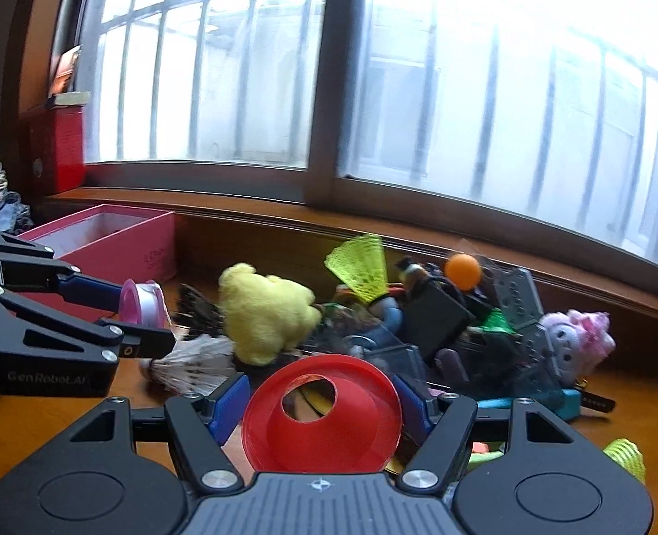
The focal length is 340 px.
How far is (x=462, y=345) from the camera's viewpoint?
27.6 cm

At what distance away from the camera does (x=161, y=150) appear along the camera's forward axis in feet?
2.27

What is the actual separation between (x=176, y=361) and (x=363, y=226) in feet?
0.93

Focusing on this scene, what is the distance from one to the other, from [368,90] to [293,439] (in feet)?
1.94

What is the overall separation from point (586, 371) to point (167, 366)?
1.302 ft

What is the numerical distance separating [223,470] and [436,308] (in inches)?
10.83

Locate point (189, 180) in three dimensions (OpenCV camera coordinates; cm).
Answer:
(-25.3, -16.3, 57.9)

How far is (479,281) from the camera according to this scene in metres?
0.35

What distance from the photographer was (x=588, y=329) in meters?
0.27

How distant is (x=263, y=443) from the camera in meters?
0.10

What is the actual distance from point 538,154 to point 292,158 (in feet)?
1.53

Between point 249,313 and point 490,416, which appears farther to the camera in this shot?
point 249,313

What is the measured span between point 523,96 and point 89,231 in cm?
77.0

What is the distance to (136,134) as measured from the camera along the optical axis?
68.9 centimetres

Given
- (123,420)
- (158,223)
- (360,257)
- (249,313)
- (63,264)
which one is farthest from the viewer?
(158,223)

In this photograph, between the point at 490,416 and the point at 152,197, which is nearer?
the point at 490,416

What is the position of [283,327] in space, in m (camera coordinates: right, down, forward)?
(-0.040, 0.052, 0.296)

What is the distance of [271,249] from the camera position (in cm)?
42.6

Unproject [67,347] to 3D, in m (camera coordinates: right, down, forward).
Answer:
(-0.100, 0.028, 0.100)

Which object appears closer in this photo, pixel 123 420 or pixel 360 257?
pixel 123 420

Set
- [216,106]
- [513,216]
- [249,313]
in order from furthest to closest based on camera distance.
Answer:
[216,106], [513,216], [249,313]

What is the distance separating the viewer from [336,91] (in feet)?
1.43

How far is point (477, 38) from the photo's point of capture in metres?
0.47
